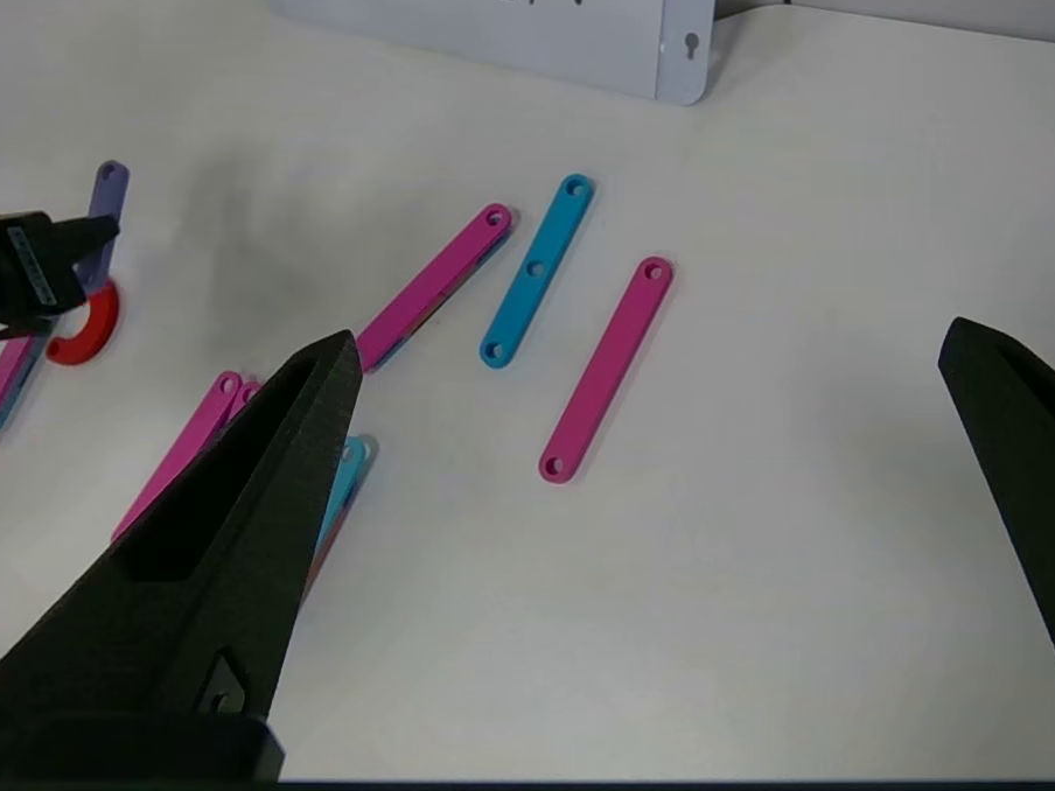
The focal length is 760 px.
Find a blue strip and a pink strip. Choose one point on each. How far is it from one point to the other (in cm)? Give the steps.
Blue strip: pixel (573, 194), depth ~ 43.5 cm
Pink strip: pixel (647, 291), depth ~ 39.7 cm
Gap in the image plane ~ 7.2 cm
Depth gap = 43.5 - 39.7 = 3.8 cm
Distance = sqrt(gap in the image plane**2 + depth gap**2) = sqrt(7.2**2 + 3.8**2) = 8.1 cm
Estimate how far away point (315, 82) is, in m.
0.523
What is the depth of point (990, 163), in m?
0.366
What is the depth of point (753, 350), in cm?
37.8
